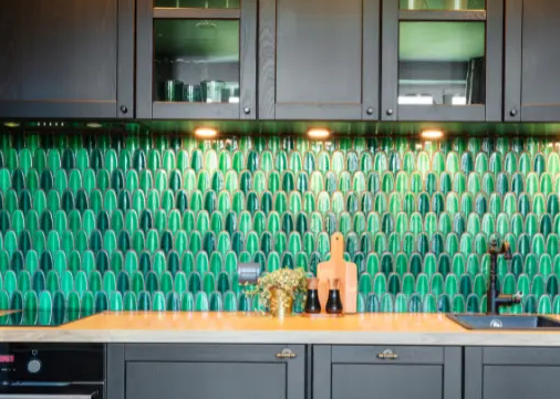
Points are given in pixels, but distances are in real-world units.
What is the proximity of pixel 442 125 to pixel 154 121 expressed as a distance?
3.58ft

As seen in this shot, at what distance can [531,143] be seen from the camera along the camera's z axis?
9.32 feet

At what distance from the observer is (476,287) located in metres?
2.81

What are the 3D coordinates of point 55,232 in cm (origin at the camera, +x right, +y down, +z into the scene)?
(-95, 14, 294)

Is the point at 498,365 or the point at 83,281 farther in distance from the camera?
the point at 83,281

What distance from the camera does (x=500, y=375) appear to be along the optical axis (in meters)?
2.23

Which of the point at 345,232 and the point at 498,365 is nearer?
the point at 498,365

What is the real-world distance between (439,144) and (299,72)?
738 millimetres

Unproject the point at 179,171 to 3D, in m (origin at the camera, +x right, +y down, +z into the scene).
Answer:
(-0.43, -0.12, 2.93)

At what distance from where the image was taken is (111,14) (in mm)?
2586

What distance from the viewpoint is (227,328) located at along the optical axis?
2.35m

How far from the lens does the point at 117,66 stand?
257cm

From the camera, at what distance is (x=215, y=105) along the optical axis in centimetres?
253

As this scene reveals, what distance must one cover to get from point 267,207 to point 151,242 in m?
0.52

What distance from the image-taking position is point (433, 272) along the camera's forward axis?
2.83 m

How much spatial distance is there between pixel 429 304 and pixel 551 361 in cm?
67

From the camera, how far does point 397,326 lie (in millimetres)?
2387

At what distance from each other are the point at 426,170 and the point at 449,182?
4.4 inches

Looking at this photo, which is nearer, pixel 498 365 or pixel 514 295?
pixel 498 365

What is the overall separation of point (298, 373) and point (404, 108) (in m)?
1.03

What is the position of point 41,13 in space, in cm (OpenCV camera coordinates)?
(-89, -69, 261)
